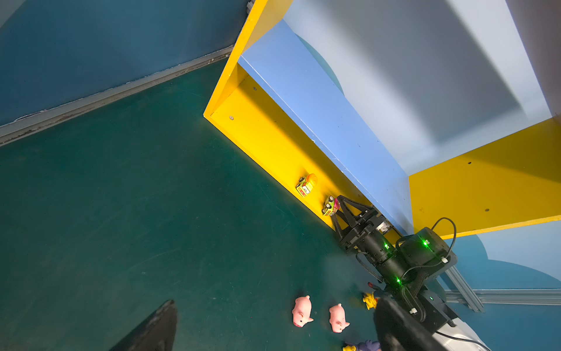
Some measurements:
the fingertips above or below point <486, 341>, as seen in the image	Above
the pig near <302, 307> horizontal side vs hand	Right
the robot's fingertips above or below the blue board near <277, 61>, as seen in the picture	Below
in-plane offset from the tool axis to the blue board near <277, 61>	0.2 cm right, 12.0 cm up
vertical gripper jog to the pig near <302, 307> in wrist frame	24.1 cm down
